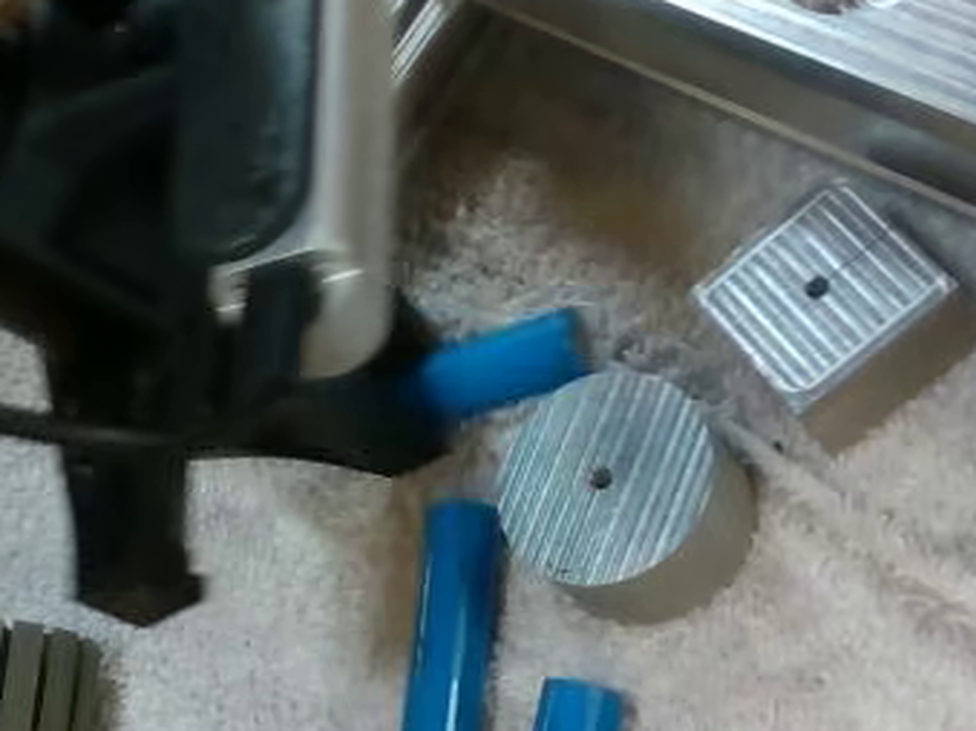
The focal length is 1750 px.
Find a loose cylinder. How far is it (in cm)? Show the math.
Location: (447, 640)
Edge pixels: (413, 635), (493, 643)
Span in pixels = √((493 − 413)² + (643 − 635)²) = 80 px
Physical span ≈ 1.8 cm
Depth = focal length × physical span / span in pixels = 1750 × 1.8 / 80 = 39.4 cm
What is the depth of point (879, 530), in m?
0.361
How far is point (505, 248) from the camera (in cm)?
43.3
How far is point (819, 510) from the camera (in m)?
0.370
